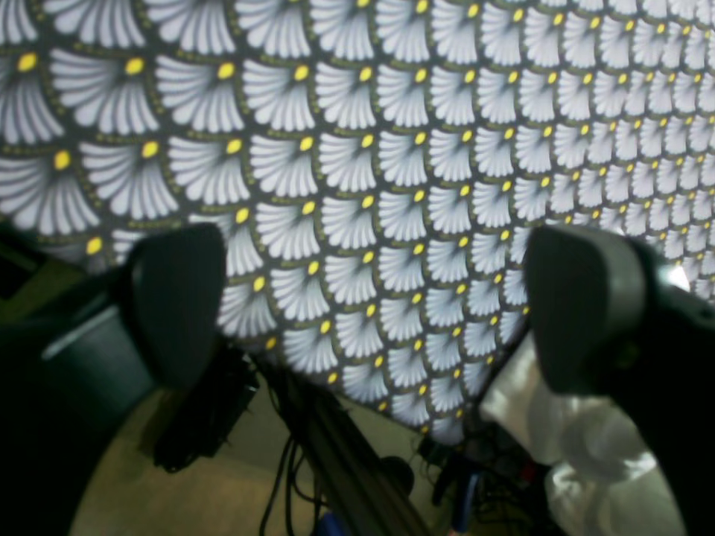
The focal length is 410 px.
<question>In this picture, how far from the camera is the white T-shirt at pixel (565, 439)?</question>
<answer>22.5 centimeters</answer>
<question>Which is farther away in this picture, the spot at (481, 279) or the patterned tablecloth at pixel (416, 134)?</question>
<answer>the spot at (481, 279)</answer>
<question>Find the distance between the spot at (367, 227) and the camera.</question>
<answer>19.4 centimeters</answer>
